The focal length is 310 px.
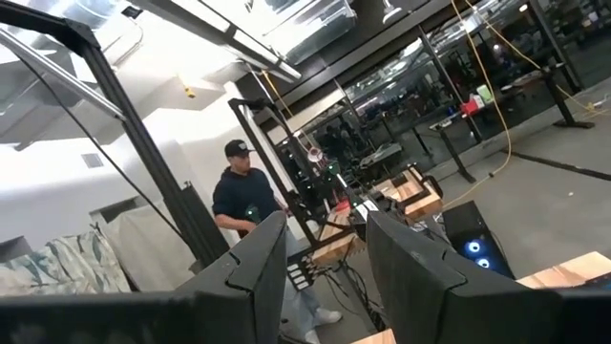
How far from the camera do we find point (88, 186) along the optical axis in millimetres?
3527

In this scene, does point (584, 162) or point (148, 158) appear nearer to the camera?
point (148, 158)

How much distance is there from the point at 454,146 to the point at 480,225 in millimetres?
2908

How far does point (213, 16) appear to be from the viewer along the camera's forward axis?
1931 millimetres

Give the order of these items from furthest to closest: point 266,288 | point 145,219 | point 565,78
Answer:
point 565,78
point 145,219
point 266,288

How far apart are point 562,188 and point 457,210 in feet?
4.138

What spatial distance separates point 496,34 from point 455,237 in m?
3.682

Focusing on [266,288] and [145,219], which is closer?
[266,288]

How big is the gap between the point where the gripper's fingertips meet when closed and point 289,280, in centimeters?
192.1

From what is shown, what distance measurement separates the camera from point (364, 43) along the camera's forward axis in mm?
4701

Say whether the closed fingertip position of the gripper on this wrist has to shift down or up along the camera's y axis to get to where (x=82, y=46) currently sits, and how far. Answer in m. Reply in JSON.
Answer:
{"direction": "up", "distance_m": 0.289}

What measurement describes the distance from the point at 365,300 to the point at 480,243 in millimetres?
751

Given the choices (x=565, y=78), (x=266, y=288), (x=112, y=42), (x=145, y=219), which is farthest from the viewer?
(x=565, y=78)

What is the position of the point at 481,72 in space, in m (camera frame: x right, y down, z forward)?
(2.476, -1.362, 4.287)

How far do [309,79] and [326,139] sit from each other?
0.996m

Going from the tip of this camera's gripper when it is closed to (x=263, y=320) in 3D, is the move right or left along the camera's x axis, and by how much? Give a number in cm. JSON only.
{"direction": "left", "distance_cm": 1.9}

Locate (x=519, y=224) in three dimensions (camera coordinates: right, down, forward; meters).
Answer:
(1.763, 0.438, 2.510)

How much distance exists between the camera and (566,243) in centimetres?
203.7

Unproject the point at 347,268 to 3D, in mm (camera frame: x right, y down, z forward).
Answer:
(251, 557, 1757)

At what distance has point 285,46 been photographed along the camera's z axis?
405.2cm

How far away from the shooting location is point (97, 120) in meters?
3.609

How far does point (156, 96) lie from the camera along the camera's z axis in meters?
3.945

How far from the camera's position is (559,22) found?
4.009 meters

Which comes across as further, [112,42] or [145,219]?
[145,219]

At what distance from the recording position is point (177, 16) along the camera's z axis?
1671mm

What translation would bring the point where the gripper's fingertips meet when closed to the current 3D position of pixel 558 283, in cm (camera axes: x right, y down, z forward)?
(55.7, 23.3, 57.4)

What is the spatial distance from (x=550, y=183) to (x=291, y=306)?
2.577m
